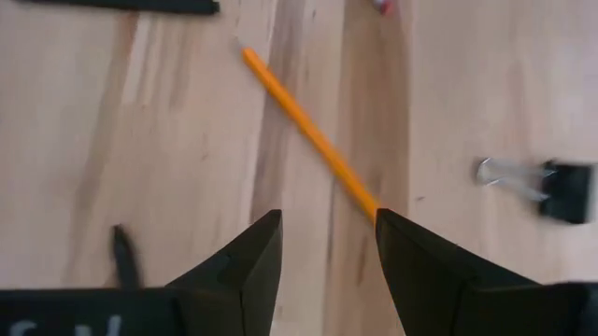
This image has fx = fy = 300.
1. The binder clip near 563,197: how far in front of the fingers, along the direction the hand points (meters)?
0.050 m
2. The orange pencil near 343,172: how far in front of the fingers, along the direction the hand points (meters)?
0.060 m
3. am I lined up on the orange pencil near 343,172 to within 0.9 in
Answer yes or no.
yes
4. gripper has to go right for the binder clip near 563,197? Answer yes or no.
yes
